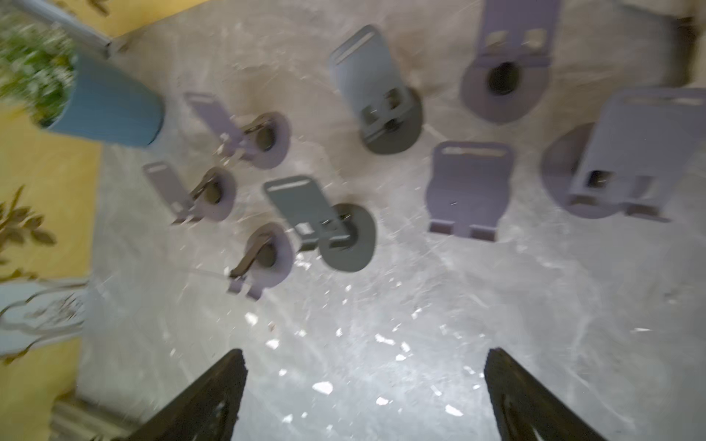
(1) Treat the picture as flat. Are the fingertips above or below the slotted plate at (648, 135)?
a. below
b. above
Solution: a
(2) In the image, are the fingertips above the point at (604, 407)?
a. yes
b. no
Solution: a
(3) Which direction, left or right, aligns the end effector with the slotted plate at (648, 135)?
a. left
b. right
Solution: b
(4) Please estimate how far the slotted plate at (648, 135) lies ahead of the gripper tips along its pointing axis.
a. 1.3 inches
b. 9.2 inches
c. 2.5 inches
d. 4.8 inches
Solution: d
